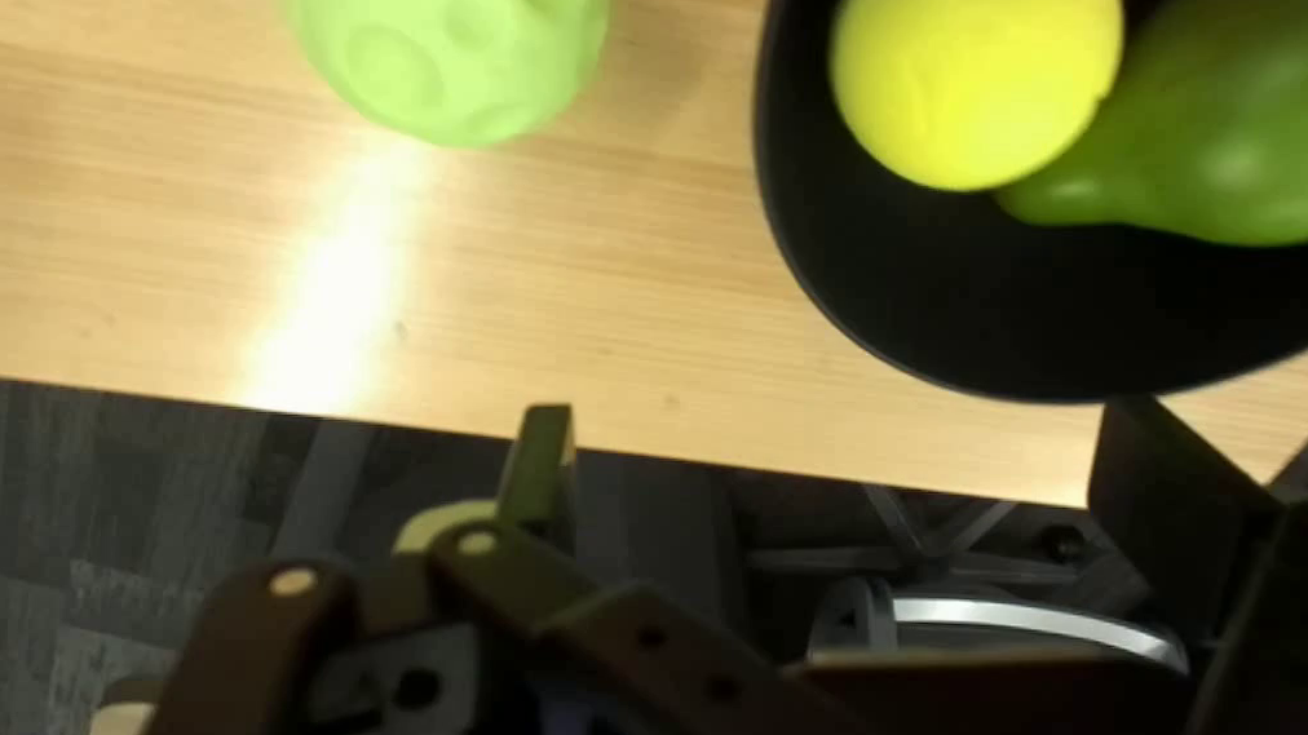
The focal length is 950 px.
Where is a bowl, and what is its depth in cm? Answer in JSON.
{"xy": [1063, 326], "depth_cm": 22.8}
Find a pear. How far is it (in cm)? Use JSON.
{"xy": [1276, 106], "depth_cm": 17.4}
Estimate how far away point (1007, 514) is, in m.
1.566
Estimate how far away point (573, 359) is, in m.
0.311
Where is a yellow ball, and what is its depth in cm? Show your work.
Position in the image: (979, 60)
Endpoints: (830, 64), (1118, 64)
Size in the image = 1118 - 830 = 288 px
Real size ≈ 5.5 cm
Depth = focal length × real size / size in the image = 950 × 5.5 / 288 = 18.1 cm
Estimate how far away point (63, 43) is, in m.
0.239
